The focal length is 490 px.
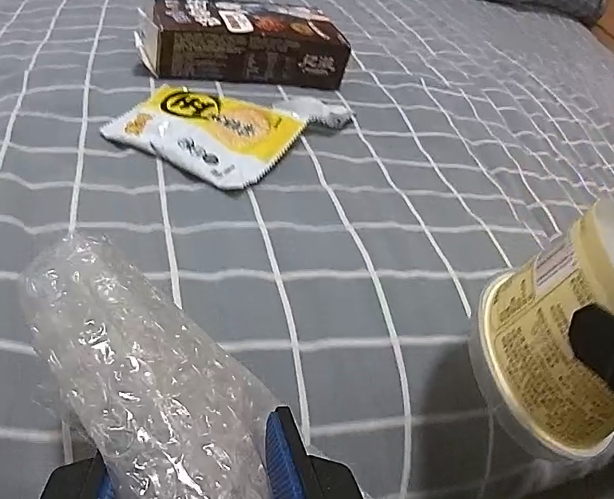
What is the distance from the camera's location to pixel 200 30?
1.081 ft

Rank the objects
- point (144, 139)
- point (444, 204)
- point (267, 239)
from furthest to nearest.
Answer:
point (444, 204)
point (144, 139)
point (267, 239)

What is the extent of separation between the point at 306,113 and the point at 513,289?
204 mm

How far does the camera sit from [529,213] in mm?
350

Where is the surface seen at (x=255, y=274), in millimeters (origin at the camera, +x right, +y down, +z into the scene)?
(-24, 12, 231)

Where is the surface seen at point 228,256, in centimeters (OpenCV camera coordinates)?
(-3.8, 0.3, 23.6)

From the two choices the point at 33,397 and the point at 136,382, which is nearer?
the point at 136,382

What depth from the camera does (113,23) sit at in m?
0.43

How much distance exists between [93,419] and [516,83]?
24.64 inches

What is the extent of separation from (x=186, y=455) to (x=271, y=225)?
17.3 centimetres

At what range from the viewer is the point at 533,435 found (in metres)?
0.15

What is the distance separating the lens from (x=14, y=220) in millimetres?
217

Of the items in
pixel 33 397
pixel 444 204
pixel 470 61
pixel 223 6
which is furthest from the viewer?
pixel 470 61

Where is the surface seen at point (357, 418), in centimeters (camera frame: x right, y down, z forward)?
(2.4, 7.1, 20.3)

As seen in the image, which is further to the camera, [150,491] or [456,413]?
[456,413]

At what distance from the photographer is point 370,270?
250 mm

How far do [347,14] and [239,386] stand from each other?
60.8 centimetres

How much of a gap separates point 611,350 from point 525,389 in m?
0.04

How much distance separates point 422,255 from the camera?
0.27 meters

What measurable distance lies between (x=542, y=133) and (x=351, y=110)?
9.89 inches

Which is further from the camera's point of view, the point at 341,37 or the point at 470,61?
the point at 470,61

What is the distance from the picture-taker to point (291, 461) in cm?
9.1

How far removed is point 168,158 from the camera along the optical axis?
11.17 inches
